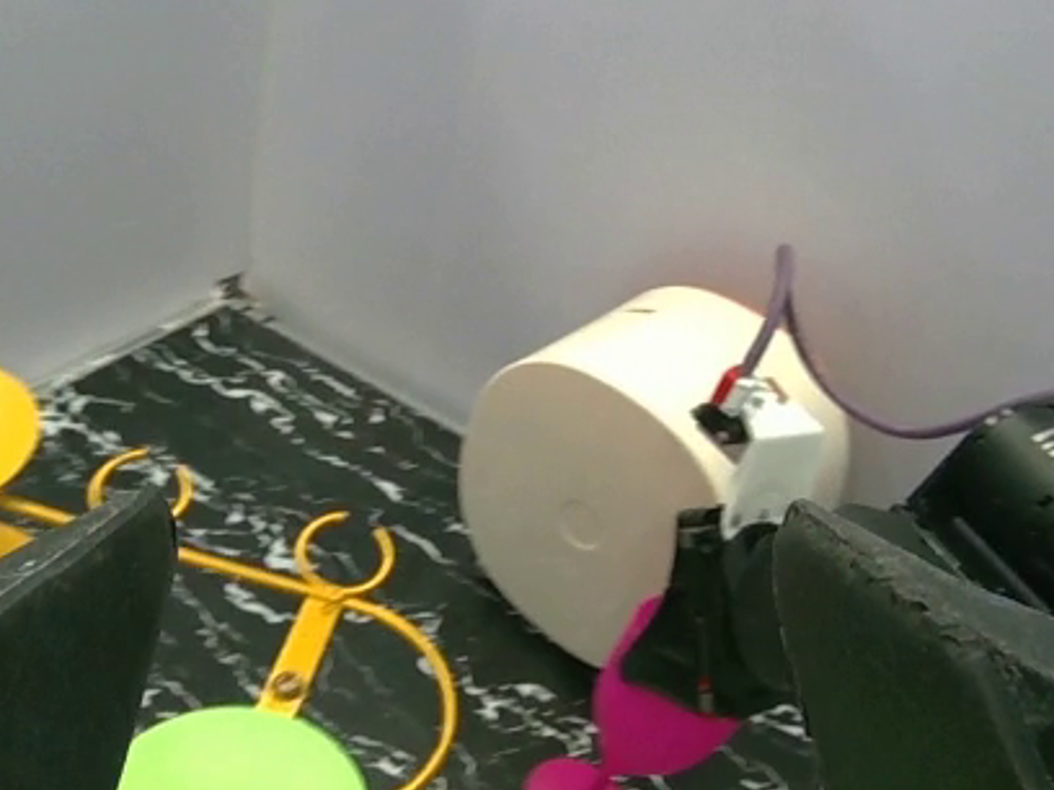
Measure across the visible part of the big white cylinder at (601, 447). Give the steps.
Physical size ≈ 27.3 cm
Edges: (500, 591), (709, 295)
Size in the image = sqrt((709 - 500)^2 + (591 - 295)^2) = 362 px
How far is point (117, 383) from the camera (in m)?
0.932
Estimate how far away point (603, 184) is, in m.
0.827
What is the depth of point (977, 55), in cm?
63.5
